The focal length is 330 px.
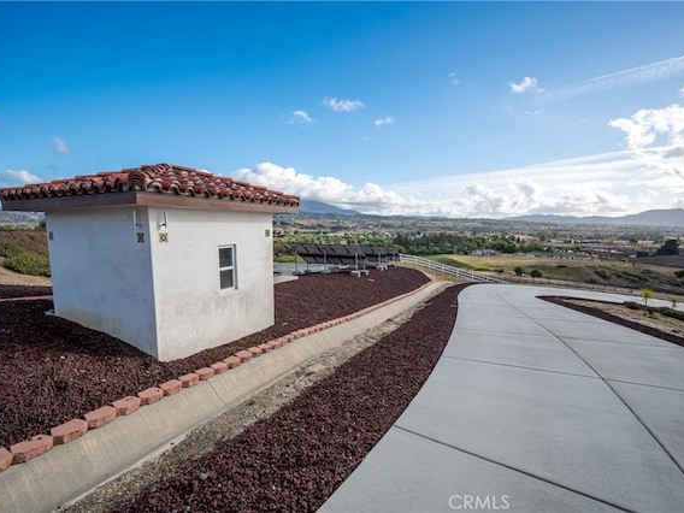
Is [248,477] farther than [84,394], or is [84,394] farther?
[84,394]

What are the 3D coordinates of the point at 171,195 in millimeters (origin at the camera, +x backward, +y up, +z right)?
(-4747, 877, -2471)

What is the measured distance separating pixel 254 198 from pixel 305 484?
4662 millimetres

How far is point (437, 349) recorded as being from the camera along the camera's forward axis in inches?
257

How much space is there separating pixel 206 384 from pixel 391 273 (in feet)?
47.3

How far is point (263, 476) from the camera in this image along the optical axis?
9.55 feet

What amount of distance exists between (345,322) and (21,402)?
19.9 ft

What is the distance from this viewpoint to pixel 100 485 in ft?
9.65

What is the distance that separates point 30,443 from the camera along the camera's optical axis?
294cm

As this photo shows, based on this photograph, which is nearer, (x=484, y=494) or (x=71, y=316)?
(x=484, y=494)

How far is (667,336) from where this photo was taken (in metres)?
8.03

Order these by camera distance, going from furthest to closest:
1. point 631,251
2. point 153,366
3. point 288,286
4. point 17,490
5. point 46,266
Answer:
point 631,251 → point 46,266 → point 288,286 → point 153,366 → point 17,490

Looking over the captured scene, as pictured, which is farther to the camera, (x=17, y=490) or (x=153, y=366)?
(x=153, y=366)

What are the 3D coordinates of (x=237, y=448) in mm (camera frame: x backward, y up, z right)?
(-3343, -1946, -1060)

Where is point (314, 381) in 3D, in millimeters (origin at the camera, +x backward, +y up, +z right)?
(-5265, -1975, -438)

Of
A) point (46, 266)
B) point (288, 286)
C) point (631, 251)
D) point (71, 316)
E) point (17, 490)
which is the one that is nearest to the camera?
point (17, 490)

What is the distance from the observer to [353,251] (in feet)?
57.8

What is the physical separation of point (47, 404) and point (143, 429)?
3.44ft

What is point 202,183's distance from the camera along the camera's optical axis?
5533 mm

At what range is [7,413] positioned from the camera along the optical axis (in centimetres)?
329

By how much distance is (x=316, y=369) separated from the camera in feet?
19.1

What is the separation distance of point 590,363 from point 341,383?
4.39 m

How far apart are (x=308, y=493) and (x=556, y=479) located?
2134mm
